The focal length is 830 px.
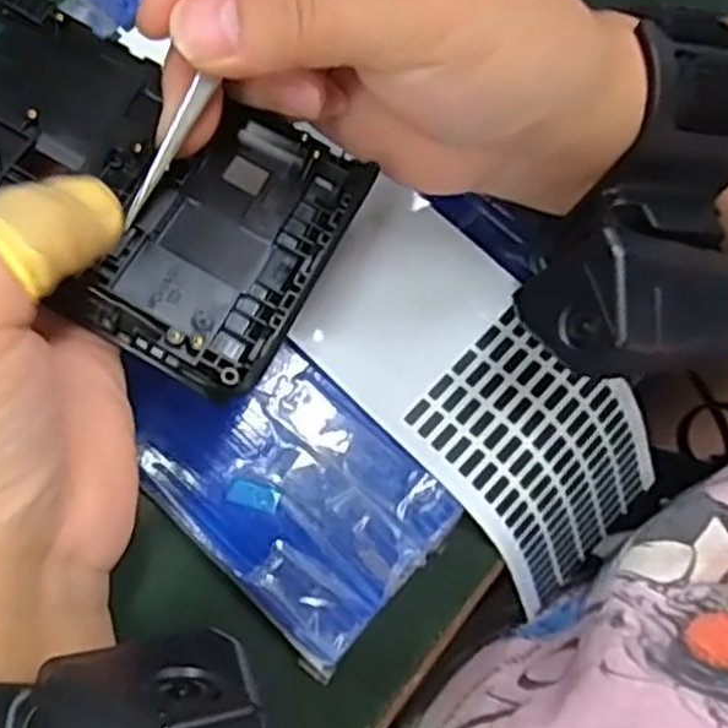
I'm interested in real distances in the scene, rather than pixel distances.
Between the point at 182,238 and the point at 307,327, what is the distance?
0.216 ft

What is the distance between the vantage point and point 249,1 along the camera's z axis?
174mm

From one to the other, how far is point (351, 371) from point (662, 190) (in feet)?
0.310

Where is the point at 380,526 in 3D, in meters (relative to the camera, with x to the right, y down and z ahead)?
(0.002, 0.045, 0.244)

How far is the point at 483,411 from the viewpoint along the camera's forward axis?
0.260m

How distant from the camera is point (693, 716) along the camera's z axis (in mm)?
187

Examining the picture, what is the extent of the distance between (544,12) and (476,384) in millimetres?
109

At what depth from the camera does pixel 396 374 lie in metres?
0.258

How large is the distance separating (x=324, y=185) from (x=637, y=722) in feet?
0.459

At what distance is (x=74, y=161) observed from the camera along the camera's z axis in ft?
0.648

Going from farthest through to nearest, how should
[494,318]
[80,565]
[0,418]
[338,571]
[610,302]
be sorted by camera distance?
1. [494,318]
2. [338,571]
3. [610,302]
4. [80,565]
5. [0,418]

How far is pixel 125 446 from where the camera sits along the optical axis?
0.573 feet

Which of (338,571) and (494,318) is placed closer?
(338,571)

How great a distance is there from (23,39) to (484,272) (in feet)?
0.512

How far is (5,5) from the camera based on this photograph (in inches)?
8.15

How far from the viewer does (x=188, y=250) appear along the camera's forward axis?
19.8cm

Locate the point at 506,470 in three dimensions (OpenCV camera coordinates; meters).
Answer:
(0.038, 0.030, 0.259)

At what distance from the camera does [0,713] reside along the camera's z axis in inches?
5.42

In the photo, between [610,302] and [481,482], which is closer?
[610,302]

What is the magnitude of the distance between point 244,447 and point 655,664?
111 millimetres

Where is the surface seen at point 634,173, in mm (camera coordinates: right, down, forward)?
(65, -49, 229)

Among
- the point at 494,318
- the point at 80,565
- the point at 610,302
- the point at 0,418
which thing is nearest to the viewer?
the point at 0,418

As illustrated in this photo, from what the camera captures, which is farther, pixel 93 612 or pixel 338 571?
pixel 338 571
